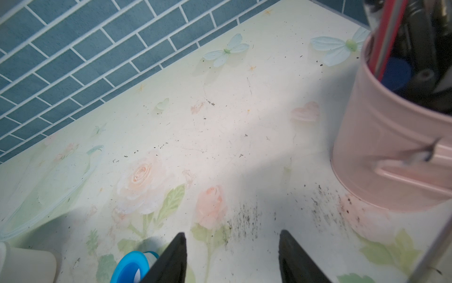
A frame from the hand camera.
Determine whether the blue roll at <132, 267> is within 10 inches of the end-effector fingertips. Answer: Yes
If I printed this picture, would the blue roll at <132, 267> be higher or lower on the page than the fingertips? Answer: Lower
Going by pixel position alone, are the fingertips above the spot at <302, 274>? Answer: Yes
